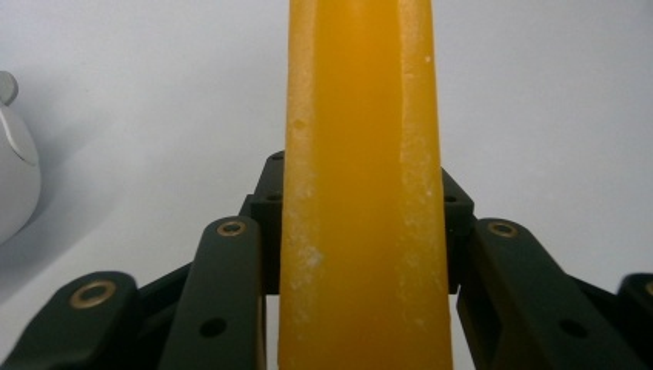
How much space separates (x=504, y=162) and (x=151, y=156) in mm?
218

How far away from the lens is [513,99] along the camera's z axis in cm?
22.4

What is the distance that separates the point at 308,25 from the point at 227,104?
147 millimetres

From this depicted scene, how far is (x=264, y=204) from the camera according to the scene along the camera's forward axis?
8.5 cm

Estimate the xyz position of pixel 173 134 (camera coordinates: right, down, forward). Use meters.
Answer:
(-0.096, -0.031, 0.207)

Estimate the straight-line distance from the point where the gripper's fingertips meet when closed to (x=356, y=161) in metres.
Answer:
0.03

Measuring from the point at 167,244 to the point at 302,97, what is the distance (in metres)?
0.15

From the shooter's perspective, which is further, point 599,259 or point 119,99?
point 119,99

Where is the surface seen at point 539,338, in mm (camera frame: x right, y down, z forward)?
(32, 23, 50)

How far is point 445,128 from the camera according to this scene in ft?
0.71

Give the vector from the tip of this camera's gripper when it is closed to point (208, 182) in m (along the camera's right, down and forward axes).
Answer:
(-0.075, 0.003, 0.091)

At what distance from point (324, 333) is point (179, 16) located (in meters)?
0.25

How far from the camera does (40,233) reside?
186mm

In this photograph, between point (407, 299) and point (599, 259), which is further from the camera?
point (599, 259)

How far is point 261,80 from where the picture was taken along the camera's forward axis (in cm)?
22.2

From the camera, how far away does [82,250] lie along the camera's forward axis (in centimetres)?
18.4

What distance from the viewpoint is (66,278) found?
17.9 cm

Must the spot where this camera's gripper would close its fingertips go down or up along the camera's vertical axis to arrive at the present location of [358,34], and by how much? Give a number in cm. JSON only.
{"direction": "up", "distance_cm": 3.2}

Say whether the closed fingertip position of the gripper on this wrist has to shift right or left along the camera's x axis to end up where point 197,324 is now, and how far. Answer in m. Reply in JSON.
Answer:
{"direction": "left", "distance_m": 0.025}

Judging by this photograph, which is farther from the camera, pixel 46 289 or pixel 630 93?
pixel 630 93

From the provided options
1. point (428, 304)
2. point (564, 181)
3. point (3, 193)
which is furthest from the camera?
point (564, 181)

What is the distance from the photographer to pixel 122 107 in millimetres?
212

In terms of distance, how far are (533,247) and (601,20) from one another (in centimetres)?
27.5

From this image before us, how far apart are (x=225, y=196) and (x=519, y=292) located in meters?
0.17

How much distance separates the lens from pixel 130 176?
19.8 centimetres

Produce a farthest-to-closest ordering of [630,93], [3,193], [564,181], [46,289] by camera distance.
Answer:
[630,93] > [564,181] > [46,289] > [3,193]

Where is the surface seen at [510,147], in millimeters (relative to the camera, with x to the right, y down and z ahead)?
(118, -24, 213)
